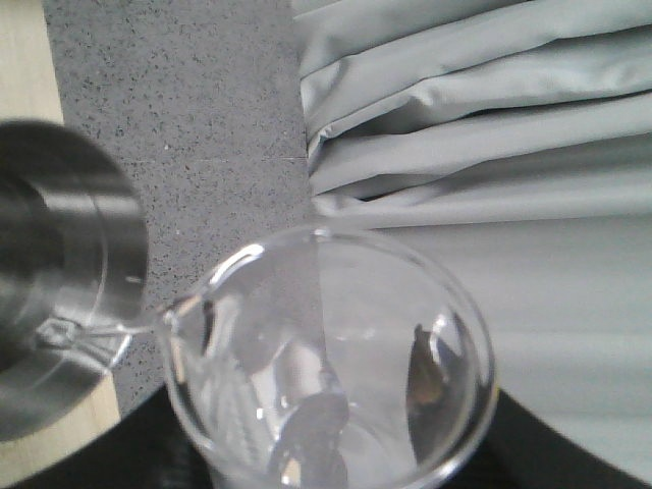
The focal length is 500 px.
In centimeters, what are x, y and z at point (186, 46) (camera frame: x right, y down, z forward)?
(-10.5, -13.7, 36.8)

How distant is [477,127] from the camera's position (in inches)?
18.66

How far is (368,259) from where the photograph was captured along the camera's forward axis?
0.516ft

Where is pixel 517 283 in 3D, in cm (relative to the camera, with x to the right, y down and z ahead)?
(19.7, 5.3, 52.6)

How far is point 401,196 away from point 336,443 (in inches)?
17.25

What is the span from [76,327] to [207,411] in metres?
0.137

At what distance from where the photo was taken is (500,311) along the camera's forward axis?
1.718ft

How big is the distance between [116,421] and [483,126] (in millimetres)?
385

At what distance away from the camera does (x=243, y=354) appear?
0.104 meters

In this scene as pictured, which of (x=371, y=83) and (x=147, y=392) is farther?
(x=371, y=83)

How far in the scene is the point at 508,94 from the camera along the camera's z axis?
1.467 ft

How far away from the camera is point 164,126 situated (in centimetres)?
34.2

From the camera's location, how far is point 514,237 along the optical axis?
536 millimetres

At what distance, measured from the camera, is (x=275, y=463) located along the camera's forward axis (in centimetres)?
9.8

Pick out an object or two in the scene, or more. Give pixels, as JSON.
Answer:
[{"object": "jigger", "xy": [61, 307]}, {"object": "clear glass beaker", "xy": [326, 357]}]

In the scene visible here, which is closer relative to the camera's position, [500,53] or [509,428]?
[509,428]

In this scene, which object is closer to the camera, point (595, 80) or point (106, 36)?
point (106, 36)

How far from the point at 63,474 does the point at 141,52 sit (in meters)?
0.312
